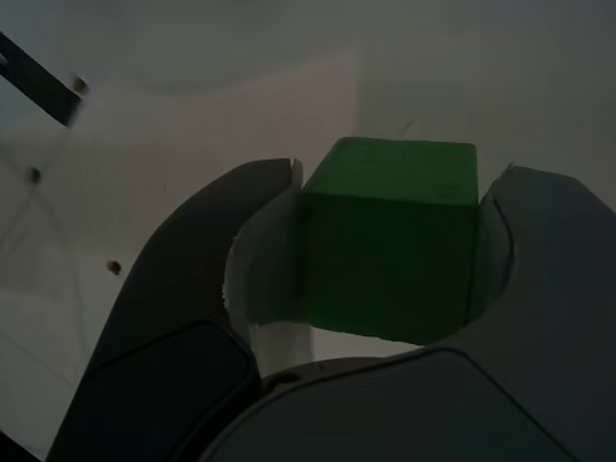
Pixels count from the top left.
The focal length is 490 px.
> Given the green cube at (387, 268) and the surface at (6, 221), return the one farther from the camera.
Of the green cube at (387, 268) and the surface at (6, 221), the more remote from the camera is the surface at (6, 221).
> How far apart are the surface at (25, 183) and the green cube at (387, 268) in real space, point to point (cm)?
distance from the surface at (25, 183) to the green cube at (387, 268) is roughly 24 cm
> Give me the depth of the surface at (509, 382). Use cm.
From where the picture was taken, the surface at (509, 382) is about 6 cm away.
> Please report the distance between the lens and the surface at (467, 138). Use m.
The surface at (467, 138) lies at roughly 0.20 m from the camera.
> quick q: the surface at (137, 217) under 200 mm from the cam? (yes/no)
No.
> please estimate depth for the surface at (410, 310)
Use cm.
The surface at (410, 310) sits 11 cm from the camera.
